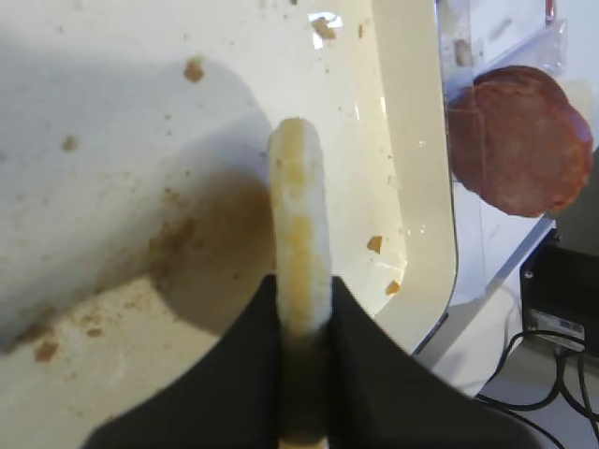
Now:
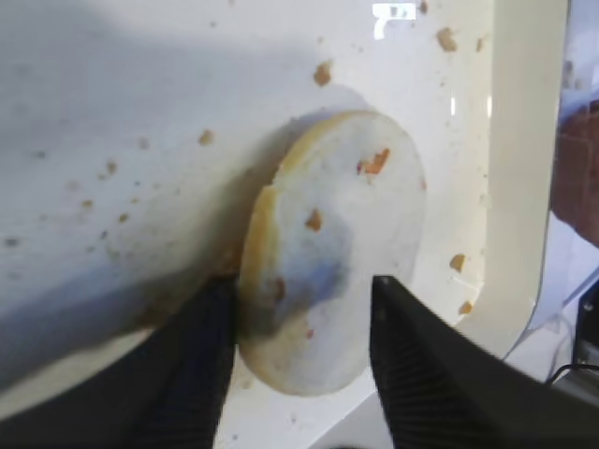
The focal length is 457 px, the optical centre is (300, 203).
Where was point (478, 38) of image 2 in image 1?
[359, 25]
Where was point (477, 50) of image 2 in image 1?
[360, 37]
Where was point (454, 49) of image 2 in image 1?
[333, 36]
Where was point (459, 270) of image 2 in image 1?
[378, 251]
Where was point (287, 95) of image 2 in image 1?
[158, 93]
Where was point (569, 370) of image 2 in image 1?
[522, 338]
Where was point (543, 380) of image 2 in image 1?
[498, 352]
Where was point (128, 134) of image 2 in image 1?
out of view
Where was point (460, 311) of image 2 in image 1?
[388, 292]
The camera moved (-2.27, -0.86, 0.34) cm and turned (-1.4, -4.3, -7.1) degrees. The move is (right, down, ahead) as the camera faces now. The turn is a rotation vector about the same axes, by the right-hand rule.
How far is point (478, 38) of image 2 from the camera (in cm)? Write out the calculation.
In image 1: (359, 25)
Lens distortion: small
Corrected for the turn = (359, 25) rotated by (1.4, 4.3, 7.1) degrees = (418, 20)
Shift in x = 418 - 478 = -60 px
Pixels from centre = 418 - 300 = 118 px
Depth = (focal length · move right - pixels from centre · move ahead) / shift = (457 · (-2.27) - 118 · 0.34) / (-60) = (-1037.39 - 40.12) / (-60) = -1077.51 / (-60) = 18.0 cm
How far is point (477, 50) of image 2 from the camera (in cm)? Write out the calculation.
In image 1: (360, 37)
Lens distortion: small
Corrected for the turn = (360, 37) rotated by (1.4, 4.3, 7.1) degrees = (417, 33)
Shift in x = 417 - 477 = -60 px
Pixels from centre = 417 - 300 = 117 px
Depth = (focal length · move right - pixels from centre · move ahead) / shift = (457 · (-2.27) - 117 · 0.34) / (-60) = (-1037.39 - 39.78) / (-60) = -1077.17 / (-60) = 18.0 cm
